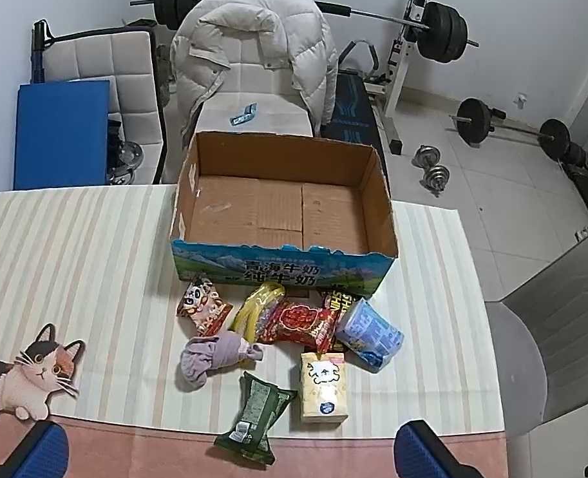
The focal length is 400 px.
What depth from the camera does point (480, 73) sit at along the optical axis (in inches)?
84.01

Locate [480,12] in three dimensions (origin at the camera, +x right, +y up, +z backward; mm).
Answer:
(1105, 1324, -1809)

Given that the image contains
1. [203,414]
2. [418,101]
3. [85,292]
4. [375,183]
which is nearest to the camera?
[203,414]

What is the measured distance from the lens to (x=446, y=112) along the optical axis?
2.349 m

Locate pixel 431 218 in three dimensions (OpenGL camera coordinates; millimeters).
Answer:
(273, 47, -755)

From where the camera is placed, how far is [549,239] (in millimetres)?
1815

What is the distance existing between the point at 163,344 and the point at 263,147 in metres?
0.374

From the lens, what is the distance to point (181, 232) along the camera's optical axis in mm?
590

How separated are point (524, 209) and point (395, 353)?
5.933 ft

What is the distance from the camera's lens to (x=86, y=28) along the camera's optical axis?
48.39 inches

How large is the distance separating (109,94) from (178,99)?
0.429 m

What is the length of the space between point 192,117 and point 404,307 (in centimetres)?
107.5

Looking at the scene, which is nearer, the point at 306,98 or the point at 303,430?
the point at 303,430

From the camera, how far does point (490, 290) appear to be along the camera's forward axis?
1.535 meters

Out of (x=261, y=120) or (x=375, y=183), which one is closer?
(x=375, y=183)

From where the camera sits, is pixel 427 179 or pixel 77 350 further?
pixel 427 179

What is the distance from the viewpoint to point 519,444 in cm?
112.1

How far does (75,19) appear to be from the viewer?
112.4cm

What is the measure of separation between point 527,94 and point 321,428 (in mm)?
2621

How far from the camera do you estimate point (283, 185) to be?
735 millimetres

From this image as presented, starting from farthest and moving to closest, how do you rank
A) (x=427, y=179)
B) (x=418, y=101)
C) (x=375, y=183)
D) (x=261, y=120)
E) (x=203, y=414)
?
(x=418, y=101) > (x=427, y=179) > (x=261, y=120) > (x=375, y=183) > (x=203, y=414)

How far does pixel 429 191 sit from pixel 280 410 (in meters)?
1.588

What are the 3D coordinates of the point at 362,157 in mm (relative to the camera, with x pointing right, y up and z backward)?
(126, 149, -701)
